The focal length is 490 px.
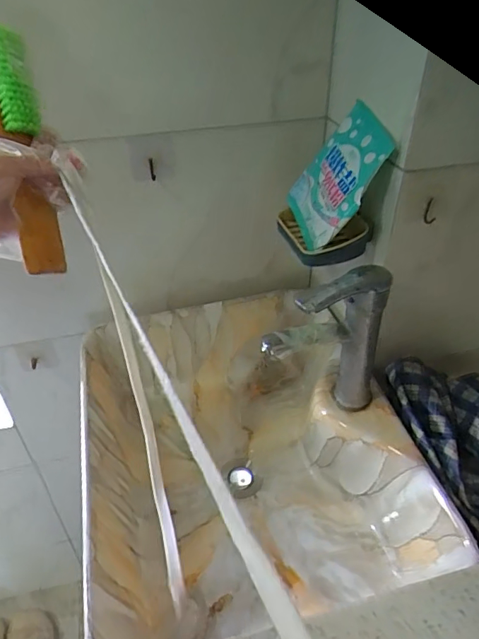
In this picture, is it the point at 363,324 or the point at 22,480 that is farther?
the point at 22,480

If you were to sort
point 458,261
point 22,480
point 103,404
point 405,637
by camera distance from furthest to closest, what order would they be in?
point 22,480, point 103,404, point 458,261, point 405,637

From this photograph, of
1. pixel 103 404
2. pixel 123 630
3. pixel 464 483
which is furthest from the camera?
pixel 103 404

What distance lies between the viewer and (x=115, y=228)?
2.269ft

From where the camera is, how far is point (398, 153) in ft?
1.68

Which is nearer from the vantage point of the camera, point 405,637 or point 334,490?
point 405,637

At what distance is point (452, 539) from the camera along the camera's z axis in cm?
47.9

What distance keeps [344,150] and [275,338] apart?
24.2cm

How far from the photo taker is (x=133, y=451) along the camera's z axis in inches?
26.81

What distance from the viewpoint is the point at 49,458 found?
3.064 feet

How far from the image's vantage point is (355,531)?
0.59 metres

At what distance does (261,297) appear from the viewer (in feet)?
2.56

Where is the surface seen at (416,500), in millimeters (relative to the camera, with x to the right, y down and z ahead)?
(192, 197, 528)

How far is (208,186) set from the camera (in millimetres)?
689

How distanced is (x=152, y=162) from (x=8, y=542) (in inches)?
35.83

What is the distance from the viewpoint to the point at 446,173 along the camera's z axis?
1.743ft

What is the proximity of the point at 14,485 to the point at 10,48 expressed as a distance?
32.91 inches

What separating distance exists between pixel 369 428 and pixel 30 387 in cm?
55.9

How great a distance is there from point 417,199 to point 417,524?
35.5 centimetres

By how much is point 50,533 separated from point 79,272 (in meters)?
0.70

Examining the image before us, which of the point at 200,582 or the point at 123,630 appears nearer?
the point at 123,630

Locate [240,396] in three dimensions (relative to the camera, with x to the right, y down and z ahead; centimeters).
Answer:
(0.2, 12.1, 76.0)

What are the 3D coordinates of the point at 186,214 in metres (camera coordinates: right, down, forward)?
(-0.077, -0.153, 0.710)
